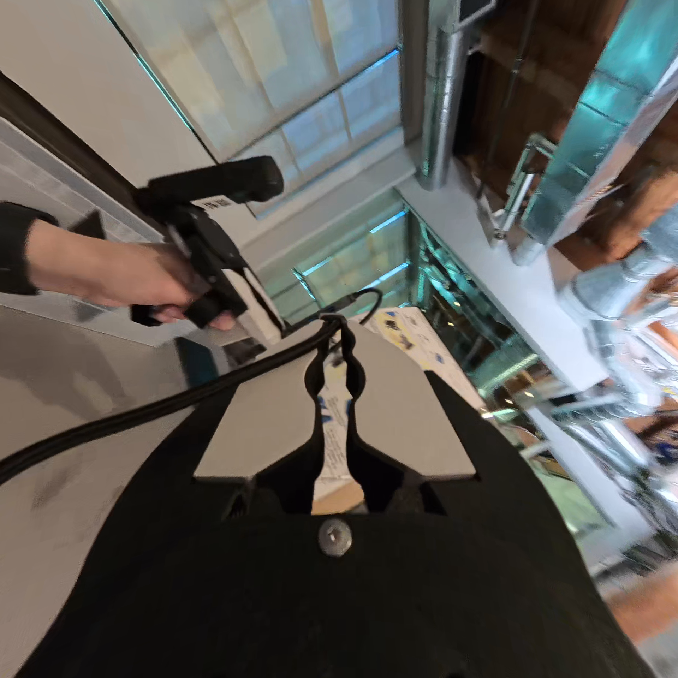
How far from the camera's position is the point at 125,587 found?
0.155 feet

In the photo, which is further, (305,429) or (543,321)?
(543,321)

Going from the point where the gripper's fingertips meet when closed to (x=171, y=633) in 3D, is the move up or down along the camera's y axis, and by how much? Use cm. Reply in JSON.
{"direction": "down", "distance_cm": 4.8}

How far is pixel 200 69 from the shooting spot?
216.0 centimetres

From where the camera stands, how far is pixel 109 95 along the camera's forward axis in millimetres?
2019

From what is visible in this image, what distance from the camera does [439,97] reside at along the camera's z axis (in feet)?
8.004

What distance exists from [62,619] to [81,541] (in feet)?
1.152

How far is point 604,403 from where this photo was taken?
2.417 meters

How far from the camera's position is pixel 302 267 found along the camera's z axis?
4.518 meters

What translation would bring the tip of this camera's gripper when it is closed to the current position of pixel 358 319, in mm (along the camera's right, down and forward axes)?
(44, -36, 466)

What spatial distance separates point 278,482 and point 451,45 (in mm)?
3105

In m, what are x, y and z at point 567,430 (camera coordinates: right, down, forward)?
(2.398, 0.966, 2.988)

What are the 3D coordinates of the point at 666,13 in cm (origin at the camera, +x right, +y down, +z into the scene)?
(128.8, -128.1, 111.9)

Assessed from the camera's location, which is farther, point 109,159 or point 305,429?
point 109,159

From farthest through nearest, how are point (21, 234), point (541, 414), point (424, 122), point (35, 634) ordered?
point (541, 414) → point (424, 122) → point (35, 634) → point (21, 234)

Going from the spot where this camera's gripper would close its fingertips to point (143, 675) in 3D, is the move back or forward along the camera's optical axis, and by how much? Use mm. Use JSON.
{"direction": "back", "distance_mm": 108}

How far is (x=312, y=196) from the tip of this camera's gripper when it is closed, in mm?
3791

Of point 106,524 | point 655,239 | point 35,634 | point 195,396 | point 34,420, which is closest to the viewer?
point 106,524

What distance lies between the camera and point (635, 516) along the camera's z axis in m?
3.014

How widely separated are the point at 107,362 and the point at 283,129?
316.8cm

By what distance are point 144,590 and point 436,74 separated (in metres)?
3.239

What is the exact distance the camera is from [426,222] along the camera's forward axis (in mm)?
3259

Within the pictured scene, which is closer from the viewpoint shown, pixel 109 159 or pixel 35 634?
pixel 35 634

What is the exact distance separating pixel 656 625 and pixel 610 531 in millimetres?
1439

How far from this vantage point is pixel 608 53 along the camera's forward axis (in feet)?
4.381

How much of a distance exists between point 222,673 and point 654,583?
3.340 m

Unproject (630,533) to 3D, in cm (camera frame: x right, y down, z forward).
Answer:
(306.2, 204.8, 299.2)
